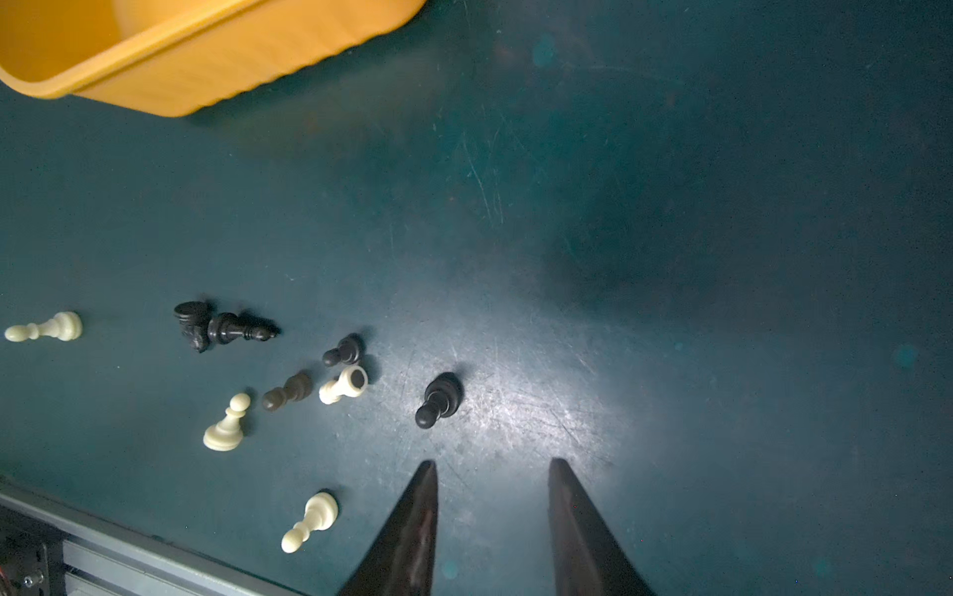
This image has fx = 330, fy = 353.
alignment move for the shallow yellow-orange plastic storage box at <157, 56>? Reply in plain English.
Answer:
153 millimetres to the left and 110 millimetres up.
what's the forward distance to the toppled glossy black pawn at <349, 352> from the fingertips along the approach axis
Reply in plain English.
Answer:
I'd say 106 millimetres.
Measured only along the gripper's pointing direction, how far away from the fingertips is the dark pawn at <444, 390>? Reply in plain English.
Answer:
It's 86 millimetres.
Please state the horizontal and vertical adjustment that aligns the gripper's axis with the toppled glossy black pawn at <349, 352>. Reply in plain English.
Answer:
The gripper should go 84 millimetres to the left and 36 millimetres down.
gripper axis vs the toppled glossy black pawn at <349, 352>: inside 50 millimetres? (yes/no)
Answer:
No
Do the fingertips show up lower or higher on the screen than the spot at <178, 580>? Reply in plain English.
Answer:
The fingertips are higher in the photo.
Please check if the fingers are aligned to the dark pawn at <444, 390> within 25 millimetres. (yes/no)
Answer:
No
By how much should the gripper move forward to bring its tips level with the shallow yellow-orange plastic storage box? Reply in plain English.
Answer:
Around 120 millimetres forward.
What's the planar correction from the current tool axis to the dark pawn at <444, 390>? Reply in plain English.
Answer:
The in-plane displacement from the gripper axis to the dark pawn at <444, 390> amounts to 23 millimetres to the left and 45 millimetres down.
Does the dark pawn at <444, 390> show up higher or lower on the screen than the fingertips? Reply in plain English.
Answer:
In the image, the dark pawn at <444, 390> appears higher than the fingertips.
